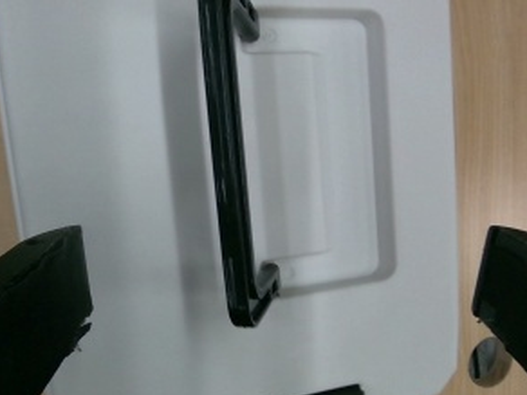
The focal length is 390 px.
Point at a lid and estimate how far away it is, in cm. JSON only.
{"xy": [101, 163], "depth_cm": 13.5}
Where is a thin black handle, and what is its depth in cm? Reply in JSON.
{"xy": [231, 170], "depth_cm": 9.3}
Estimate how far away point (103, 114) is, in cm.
13.4
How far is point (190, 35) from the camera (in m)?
0.138
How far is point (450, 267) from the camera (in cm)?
17.3
